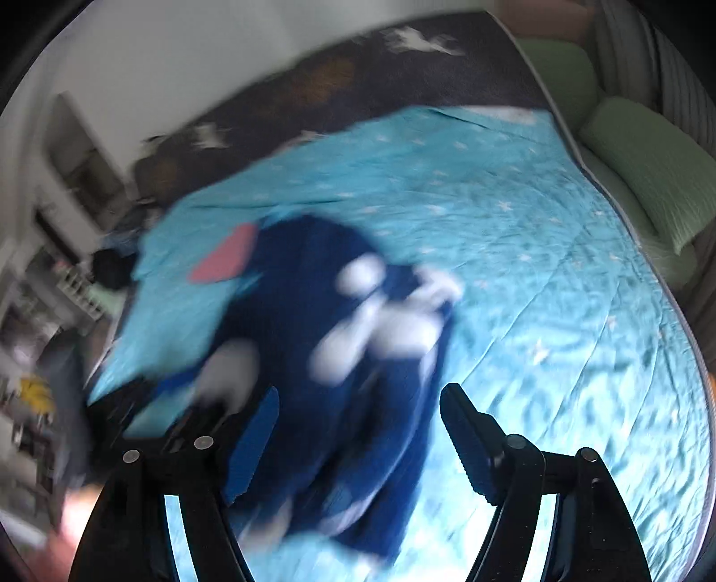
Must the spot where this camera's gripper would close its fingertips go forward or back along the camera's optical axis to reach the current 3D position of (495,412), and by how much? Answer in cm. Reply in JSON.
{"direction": "forward", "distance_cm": 7.9}

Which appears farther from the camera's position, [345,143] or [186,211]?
[186,211]

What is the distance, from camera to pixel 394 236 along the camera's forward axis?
36.7cm

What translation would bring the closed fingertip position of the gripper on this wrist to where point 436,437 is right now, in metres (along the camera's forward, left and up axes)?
(0.077, -0.062, -0.068)

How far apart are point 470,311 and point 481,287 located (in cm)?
3.7

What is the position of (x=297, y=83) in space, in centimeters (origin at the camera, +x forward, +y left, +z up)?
(70.2, 21.8, 79.7)

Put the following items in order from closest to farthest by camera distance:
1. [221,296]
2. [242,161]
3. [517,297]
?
[517,297] < [221,296] < [242,161]

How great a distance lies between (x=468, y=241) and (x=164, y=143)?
1433 millimetres

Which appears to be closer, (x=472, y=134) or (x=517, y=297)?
(x=517, y=297)

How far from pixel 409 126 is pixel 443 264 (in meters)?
0.47

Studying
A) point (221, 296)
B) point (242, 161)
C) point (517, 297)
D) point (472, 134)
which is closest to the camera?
point (517, 297)

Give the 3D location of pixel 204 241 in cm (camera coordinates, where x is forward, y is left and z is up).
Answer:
(67.4, 43.9, 19.8)

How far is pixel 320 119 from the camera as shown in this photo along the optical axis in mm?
694

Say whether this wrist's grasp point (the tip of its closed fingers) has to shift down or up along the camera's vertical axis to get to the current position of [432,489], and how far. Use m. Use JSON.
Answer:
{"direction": "down", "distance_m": 0.104}

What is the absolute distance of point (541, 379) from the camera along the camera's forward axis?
211 millimetres

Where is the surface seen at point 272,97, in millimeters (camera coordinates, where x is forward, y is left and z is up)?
(741, 319, 778)

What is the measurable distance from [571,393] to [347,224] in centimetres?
37.3

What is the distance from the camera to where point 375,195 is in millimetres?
460

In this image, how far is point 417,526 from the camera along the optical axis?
165mm

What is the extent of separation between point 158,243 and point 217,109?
2.046 ft

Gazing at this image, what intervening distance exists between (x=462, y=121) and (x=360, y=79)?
37.4 centimetres

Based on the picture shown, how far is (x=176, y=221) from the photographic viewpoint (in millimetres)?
853

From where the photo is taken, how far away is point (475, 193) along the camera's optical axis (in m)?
0.40

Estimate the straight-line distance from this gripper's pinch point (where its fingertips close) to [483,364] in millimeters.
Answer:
156

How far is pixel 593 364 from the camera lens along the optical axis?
202mm

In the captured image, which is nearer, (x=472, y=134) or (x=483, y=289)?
(x=483, y=289)

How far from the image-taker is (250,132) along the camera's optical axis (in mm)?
788
